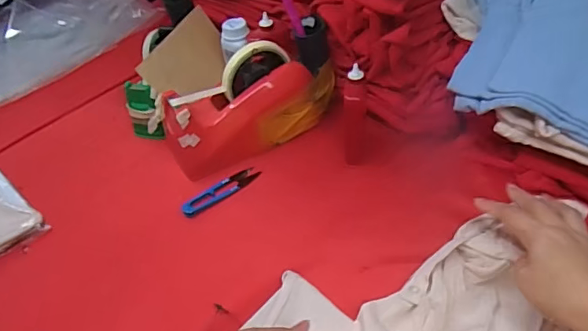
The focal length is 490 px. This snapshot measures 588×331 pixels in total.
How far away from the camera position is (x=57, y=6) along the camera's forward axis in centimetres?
95.6

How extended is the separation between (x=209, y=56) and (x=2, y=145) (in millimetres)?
308

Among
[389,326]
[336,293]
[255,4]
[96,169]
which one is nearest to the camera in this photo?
[389,326]

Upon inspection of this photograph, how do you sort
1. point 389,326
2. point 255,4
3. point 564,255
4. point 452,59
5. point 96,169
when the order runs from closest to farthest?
point 564,255
point 389,326
point 452,59
point 96,169
point 255,4

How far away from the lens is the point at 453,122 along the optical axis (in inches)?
23.46

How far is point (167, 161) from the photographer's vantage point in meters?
0.678

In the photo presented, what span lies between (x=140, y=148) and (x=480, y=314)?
492 mm

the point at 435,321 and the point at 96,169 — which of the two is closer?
the point at 435,321

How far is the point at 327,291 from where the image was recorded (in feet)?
1.558

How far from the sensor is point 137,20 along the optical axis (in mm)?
875

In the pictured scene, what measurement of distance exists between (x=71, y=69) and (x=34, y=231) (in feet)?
1.150

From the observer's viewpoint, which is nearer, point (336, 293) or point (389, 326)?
point (389, 326)

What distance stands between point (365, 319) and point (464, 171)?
0.751ft

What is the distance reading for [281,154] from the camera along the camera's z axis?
617 mm

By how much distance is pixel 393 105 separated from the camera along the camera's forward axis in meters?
0.615

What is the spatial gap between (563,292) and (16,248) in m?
0.537

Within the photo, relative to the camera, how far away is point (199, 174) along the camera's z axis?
1.943 ft

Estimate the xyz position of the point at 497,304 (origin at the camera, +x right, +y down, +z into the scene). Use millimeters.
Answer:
(188, 129, 445)

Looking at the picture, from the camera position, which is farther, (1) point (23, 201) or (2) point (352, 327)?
(1) point (23, 201)

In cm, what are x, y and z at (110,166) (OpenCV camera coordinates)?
(-24.6, 0.2, 66.3)

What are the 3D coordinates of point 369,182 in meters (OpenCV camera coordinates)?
(0.090, 0.021, 0.583)

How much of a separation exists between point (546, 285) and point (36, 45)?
83.5cm

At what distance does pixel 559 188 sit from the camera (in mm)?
525
